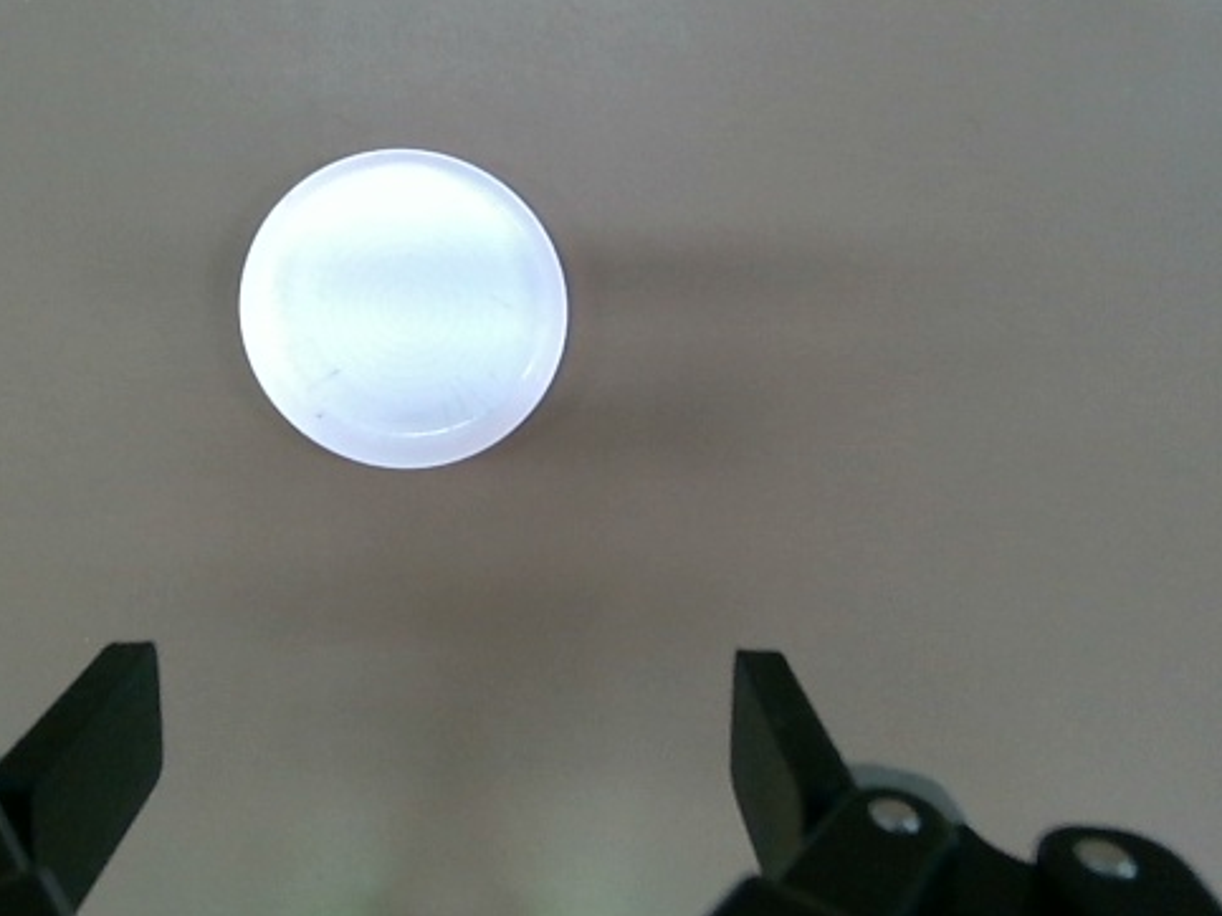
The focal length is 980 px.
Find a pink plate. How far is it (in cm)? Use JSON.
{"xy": [406, 304], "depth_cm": 56.6}
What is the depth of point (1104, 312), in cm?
57.8
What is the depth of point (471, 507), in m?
0.600
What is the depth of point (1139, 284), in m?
0.575
